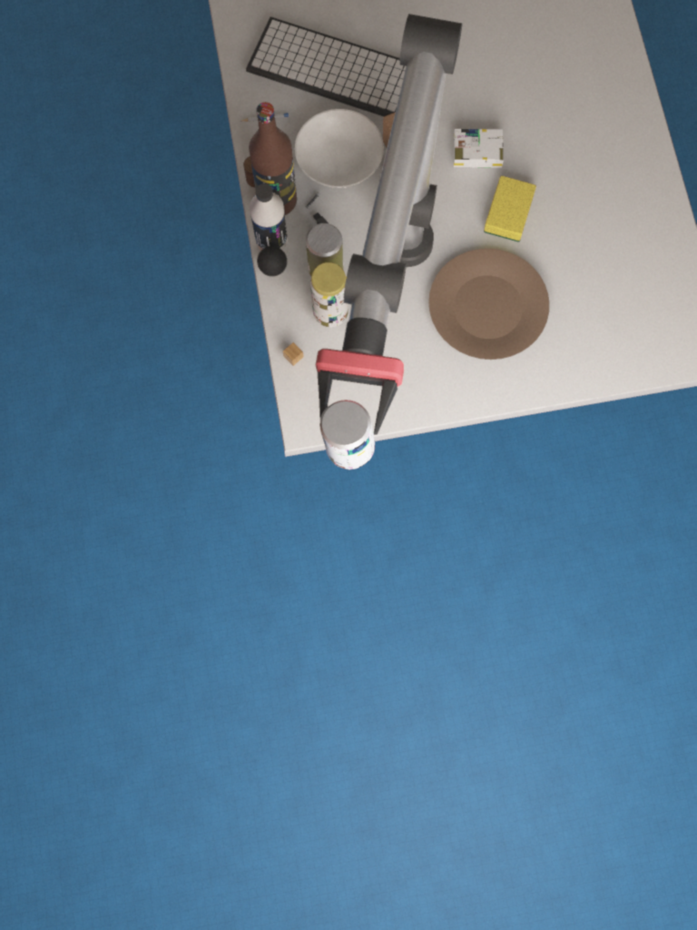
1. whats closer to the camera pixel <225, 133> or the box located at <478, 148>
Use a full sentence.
When pixel <225, 133> and the box located at <478, 148> are compared by distance to the camera, the closer is the box located at <478, 148>.
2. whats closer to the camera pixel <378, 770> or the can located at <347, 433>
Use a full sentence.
When pixel <378, 770> and the can located at <347, 433> are compared by distance to the camera, the closer is the can located at <347, 433>.
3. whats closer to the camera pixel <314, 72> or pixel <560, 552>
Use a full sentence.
When pixel <314, 72> and pixel <560, 552> are compared by distance to the camera, the closer is pixel <314, 72>.
